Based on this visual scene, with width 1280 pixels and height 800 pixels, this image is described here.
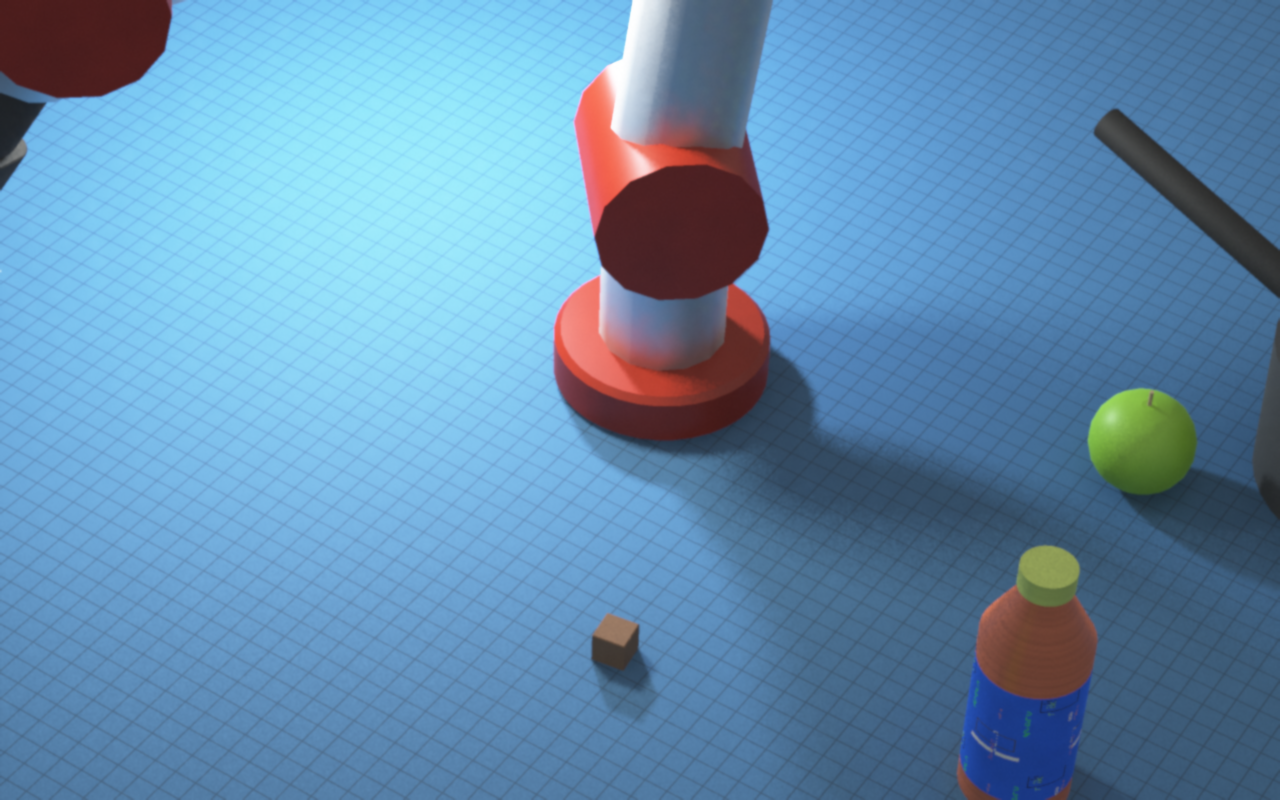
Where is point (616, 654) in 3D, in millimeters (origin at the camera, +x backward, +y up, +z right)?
(-1699, -139, -13)

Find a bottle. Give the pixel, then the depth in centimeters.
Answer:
(1029, 685), 156.5 centimeters

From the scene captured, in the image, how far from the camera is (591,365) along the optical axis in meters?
1.839

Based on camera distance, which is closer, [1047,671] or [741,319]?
[1047,671]

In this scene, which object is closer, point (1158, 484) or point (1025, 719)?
point (1025, 719)

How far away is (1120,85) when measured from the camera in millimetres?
2122

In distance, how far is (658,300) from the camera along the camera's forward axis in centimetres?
180.2

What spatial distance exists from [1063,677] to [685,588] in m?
0.270

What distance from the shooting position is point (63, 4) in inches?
61.21

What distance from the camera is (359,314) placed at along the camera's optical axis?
75.61 inches

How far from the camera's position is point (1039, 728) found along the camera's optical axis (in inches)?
62.44

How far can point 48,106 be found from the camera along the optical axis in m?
2.067

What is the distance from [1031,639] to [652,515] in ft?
1.017

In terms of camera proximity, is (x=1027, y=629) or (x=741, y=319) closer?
(x=1027, y=629)

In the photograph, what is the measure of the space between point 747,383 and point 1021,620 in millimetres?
333

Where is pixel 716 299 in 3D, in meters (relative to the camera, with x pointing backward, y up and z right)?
(-1.821, 0.059, 0.045)

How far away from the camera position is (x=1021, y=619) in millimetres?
1558

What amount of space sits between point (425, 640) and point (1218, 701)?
437 mm
